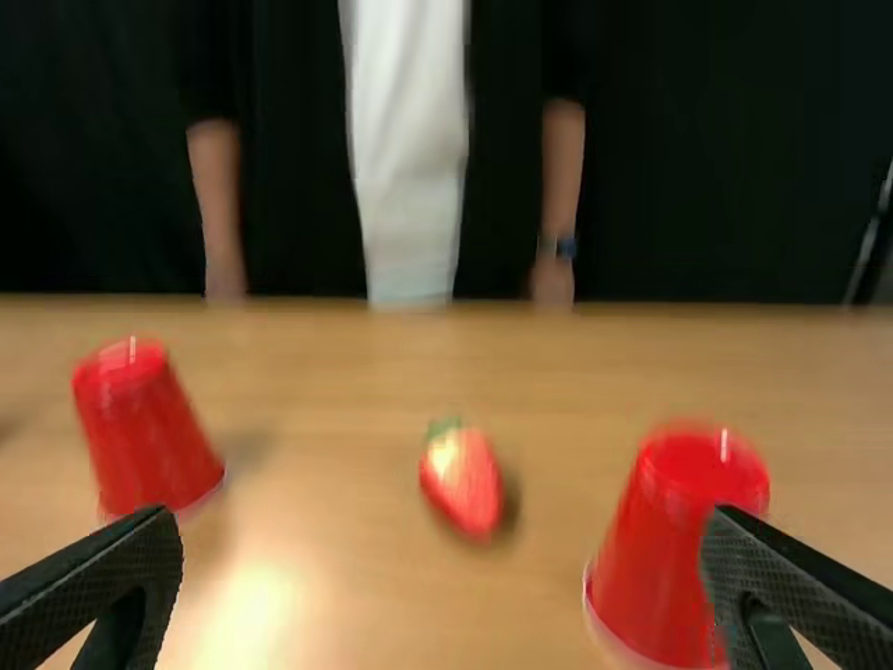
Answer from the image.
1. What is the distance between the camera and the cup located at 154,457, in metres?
0.381 m
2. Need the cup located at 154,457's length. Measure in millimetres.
128 mm
